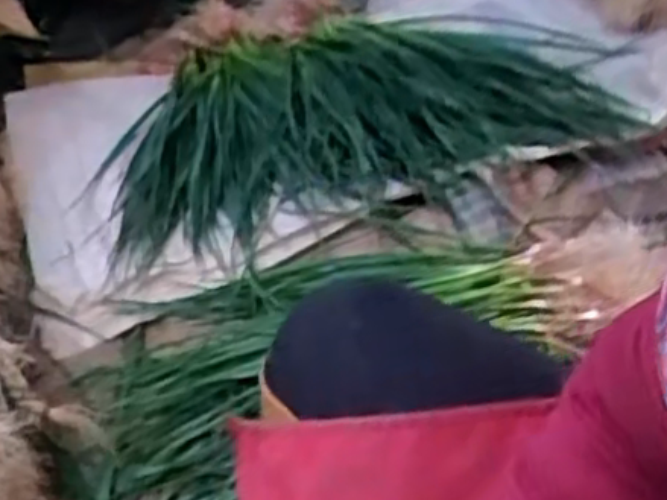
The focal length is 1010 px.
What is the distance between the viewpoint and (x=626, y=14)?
4.951ft

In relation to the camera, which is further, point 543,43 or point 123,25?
point 123,25

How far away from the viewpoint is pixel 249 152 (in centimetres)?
144.0

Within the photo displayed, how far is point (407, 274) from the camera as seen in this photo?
3.875 ft

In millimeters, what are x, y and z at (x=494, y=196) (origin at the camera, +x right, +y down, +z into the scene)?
(206, -68, 1300)

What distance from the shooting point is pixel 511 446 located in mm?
518

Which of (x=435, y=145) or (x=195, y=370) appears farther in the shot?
(x=435, y=145)

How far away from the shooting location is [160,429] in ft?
3.357

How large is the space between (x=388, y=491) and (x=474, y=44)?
1268 millimetres

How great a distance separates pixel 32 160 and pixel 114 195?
6.08 inches

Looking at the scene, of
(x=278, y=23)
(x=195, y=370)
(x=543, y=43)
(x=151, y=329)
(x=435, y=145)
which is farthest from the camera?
(x=278, y=23)

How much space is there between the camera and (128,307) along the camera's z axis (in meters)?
1.252

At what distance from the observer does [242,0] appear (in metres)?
1.844

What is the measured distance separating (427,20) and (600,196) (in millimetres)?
590

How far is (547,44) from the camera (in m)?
1.609

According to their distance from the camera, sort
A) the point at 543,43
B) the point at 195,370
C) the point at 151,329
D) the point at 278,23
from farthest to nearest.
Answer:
1. the point at 278,23
2. the point at 543,43
3. the point at 151,329
4. the point at 195,370

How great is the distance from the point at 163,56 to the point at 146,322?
743 mm

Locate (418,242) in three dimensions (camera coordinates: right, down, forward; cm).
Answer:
(10.6, -0.9, 126.1)

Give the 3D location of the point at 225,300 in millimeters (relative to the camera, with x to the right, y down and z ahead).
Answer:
(-130, 60, 1213)

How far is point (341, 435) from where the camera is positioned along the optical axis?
52.4 cm

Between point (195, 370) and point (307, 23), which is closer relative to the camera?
point (195, 370)

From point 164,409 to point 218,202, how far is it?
1.380 feet

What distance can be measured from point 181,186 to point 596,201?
553 mm
